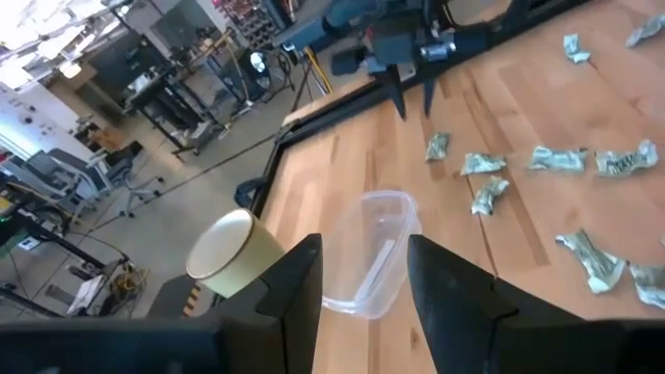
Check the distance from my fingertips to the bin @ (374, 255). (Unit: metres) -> About 0.294m straight-line.
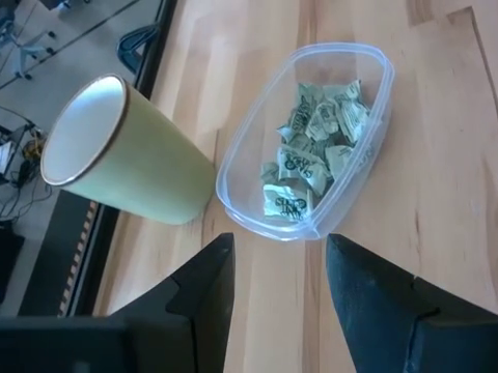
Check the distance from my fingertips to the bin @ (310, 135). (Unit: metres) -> About 0.152m straight-line.
